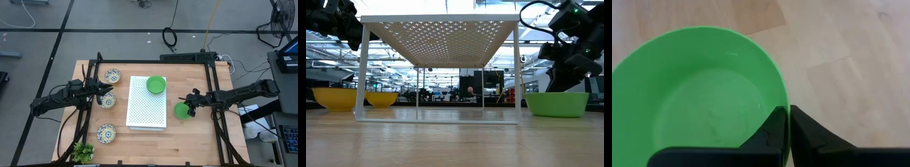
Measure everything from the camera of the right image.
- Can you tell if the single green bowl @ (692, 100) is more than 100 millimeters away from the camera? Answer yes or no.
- yes
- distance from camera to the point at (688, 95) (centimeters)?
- around 14.4 centimeters
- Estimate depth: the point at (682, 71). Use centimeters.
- around 14.0 centimeters
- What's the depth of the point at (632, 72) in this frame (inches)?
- around 4.8 inches
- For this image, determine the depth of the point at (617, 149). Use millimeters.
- around 113 millimeters
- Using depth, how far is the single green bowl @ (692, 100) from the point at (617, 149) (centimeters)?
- around 5.5 centimeters
